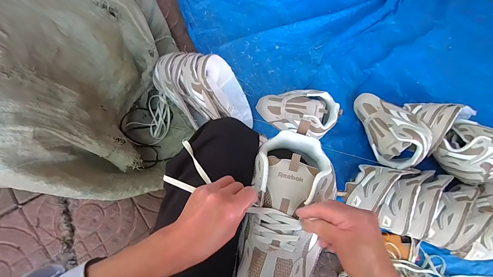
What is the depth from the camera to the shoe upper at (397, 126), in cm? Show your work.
Edge pixels: (353, 105), (431, 144)
Physical span across the view ≈ 25.1 cm
Apparent span = sqrt((431 - 353)^2 + (144 - 105)^2) = 87 px
Focal length ≈ 230 px
Depth = focal length * physical span / apparent span = 230 * 25.1 / 87 = 66.4 cm
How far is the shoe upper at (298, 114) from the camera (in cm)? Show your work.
Edge pixels: (257, 101), (337, 119)
Physical span across the view ≈ 25.6 cm
Apparent span = sqrt((337 - 257)^2 + (119 - 101)^2) = 82 px
Depth = focal length * physical span / apparent span = 230 * 25.6 / 82 = 71.8 cm
